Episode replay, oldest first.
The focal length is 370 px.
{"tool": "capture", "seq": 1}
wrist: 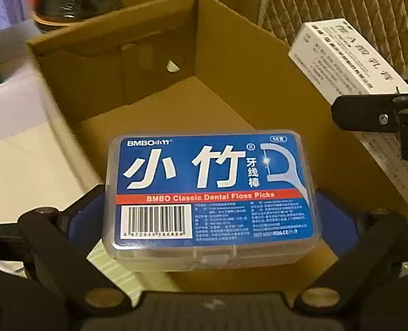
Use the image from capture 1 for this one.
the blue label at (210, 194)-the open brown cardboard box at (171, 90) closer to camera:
the blue label
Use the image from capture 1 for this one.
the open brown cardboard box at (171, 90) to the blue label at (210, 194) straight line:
35.4 centimetres
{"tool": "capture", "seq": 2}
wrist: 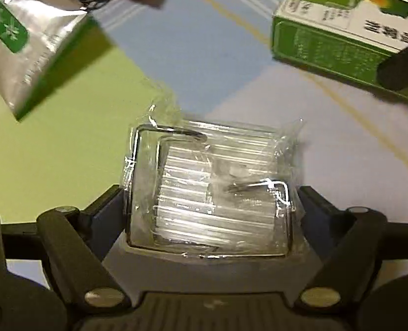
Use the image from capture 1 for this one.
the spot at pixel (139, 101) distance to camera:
45.5 centimetres
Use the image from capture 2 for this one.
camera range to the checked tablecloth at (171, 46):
22.5 centimetres
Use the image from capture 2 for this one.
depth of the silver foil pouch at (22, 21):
20.6 centimetres
